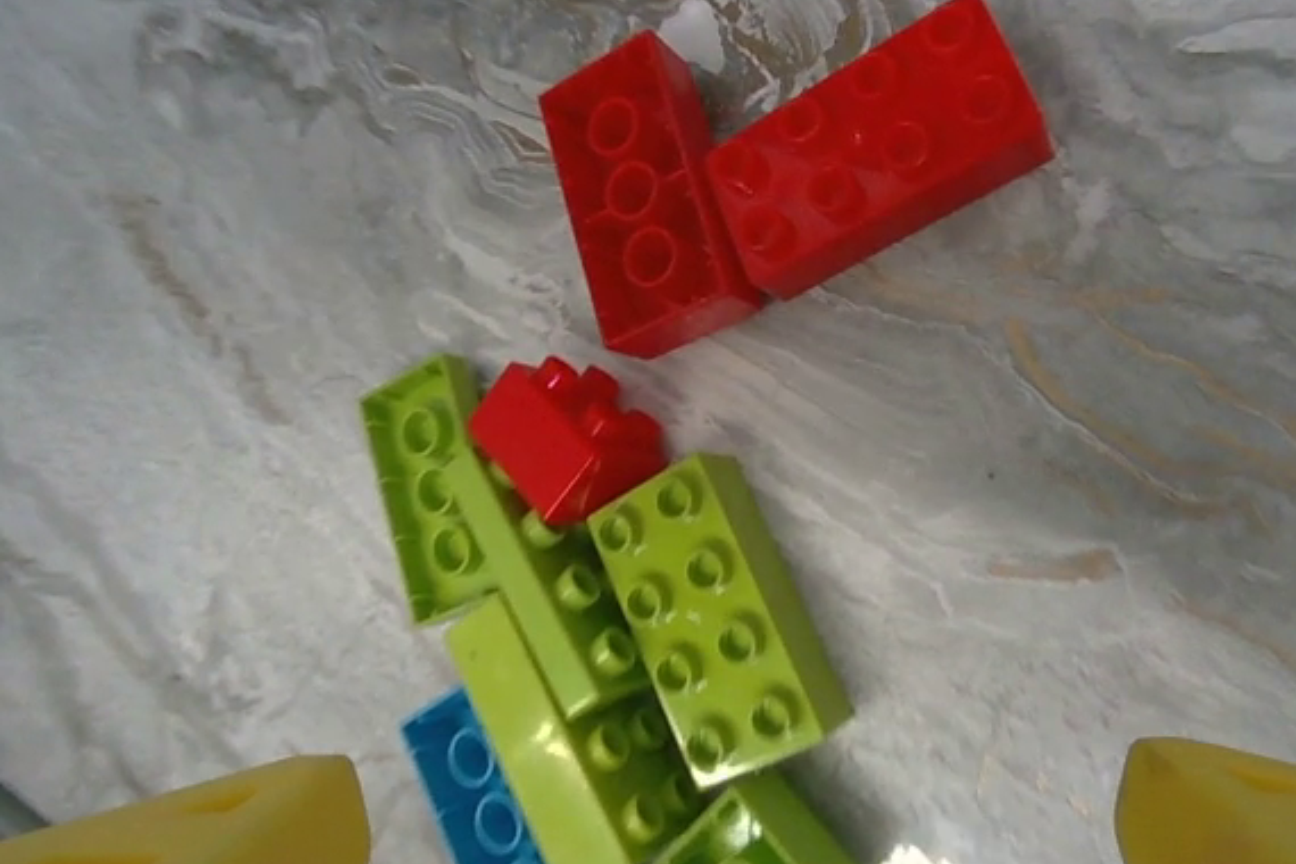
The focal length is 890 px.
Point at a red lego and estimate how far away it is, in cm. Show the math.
Pixel: (926, 121)
Edge pixels: (729, 228), (1018, 69)
Size in the image = sqrt((1018 - 729)**2 + (228 - 69)**2) = 330 px
Actual size ~ 6.2 cm
Depth = focal length * actual size / size in the image = 890 * 6.2 / 330 = 16.7 cm
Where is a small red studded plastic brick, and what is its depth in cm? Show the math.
Pixel: (549, 424)
Edge pixels: (508, 369), (619, 493)
Size in the image = sqrt((619 - 508)**2 + (493 - 369)**2) = 166 px
Actual size ~ 3.6 cm
Depth = focal length * actual size / size in the image = 890 * 3.6 / 166 = 19.3 cm
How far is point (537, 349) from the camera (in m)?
0.229
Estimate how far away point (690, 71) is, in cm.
20.8
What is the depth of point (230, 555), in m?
0.277
